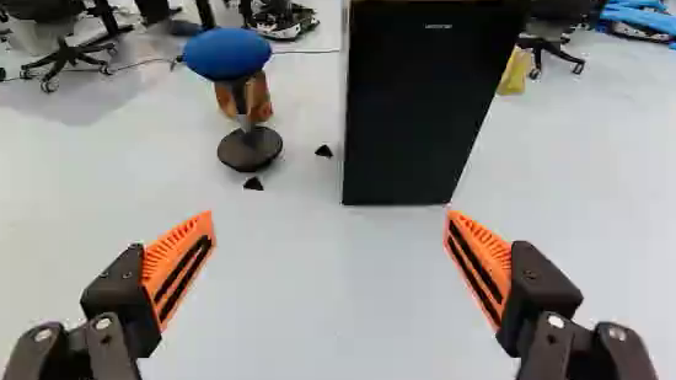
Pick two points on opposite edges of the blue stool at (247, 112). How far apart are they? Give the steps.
Physical span: about 59.2 cm
Edge pixels: (217, 28), (267, 164)
Span in the image = sqrt((267 - 217)^2 + (164 - 28)^2) = 145 px
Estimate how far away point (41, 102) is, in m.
1.891
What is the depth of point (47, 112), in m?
1.799
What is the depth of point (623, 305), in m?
0.914
